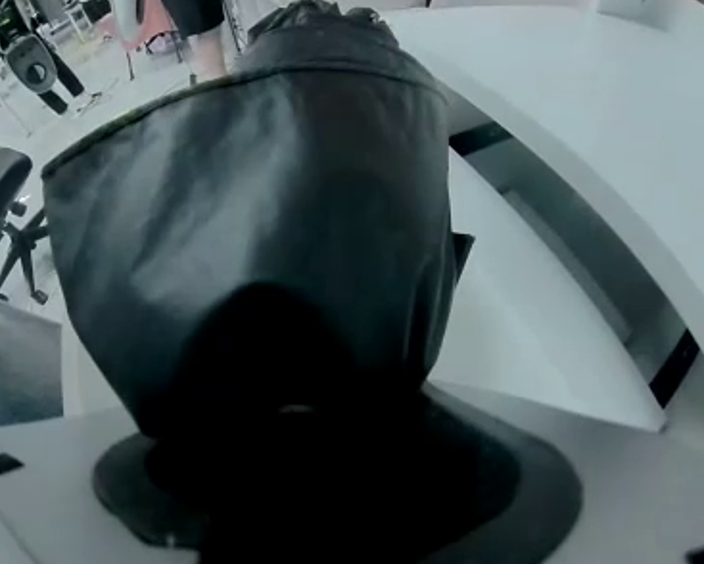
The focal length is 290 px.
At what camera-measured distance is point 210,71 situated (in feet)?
3.747

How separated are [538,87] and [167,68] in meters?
2.870

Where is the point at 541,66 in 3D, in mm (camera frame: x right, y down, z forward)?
(127, -135, 140)

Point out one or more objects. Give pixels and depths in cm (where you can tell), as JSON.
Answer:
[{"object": "folded black umbrella", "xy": [258, 194], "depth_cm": 7.3}, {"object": "white desk", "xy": [633, 139]}]

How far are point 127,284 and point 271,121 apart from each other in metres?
0.062

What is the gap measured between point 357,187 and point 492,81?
0.126 metres

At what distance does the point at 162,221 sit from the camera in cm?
6.9

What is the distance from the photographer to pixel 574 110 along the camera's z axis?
0.392ft

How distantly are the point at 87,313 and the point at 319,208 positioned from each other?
77 mm

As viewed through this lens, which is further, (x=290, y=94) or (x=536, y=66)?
(x=536, y=66)

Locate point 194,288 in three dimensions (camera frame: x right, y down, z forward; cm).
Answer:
(-4.3, 0.3, 7.4)

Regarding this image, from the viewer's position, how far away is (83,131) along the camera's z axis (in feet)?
4.940

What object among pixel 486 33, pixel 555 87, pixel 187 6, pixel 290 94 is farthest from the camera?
pixel 187 6

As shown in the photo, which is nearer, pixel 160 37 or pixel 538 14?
pixel 538 14

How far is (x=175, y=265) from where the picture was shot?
72 millimetres

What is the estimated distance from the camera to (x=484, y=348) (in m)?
0.209

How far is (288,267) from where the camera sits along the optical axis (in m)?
0.078

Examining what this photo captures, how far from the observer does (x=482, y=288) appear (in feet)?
0.747
